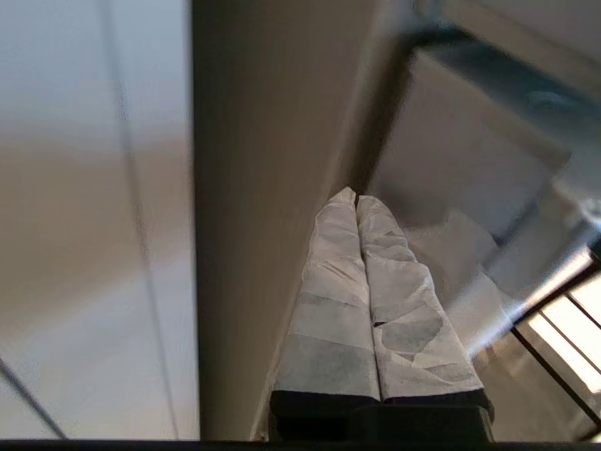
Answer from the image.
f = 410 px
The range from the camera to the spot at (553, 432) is 49.4 in.
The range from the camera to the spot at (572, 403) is 52.0 in.
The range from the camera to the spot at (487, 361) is 55.2 in.
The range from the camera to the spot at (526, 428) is 49.6 in.
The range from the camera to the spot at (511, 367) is 54.7 in.
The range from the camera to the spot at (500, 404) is 51.5 in.
